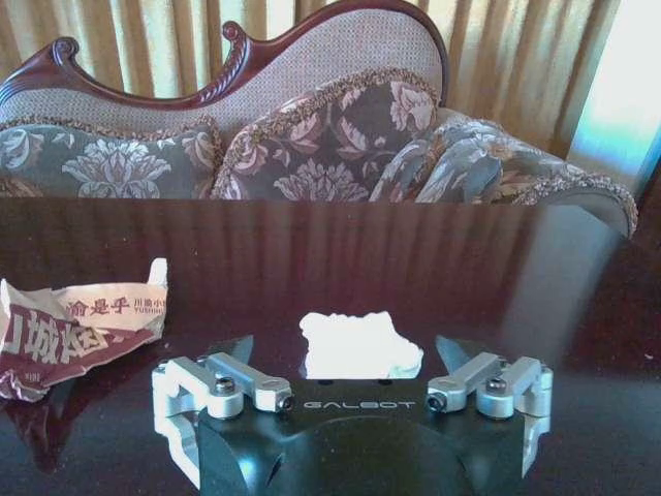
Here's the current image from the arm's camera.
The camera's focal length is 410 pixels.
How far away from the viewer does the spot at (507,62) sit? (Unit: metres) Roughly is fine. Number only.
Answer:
2.07
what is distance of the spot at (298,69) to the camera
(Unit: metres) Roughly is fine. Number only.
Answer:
1.43
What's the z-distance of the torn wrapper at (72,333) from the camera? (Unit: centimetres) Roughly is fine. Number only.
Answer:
23
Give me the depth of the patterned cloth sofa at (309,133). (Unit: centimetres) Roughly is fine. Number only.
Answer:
131
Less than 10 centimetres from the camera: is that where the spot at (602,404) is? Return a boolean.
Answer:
False
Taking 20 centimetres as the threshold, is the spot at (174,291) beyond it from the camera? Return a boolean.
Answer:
True
